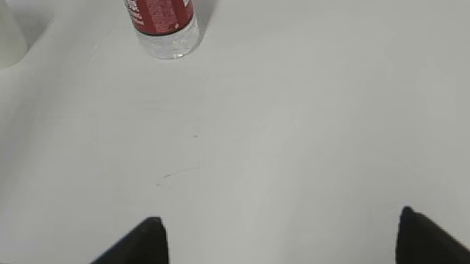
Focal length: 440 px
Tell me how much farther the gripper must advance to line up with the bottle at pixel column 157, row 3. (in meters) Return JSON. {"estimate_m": 0.32}
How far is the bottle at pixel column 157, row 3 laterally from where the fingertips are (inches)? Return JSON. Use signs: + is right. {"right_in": -4}
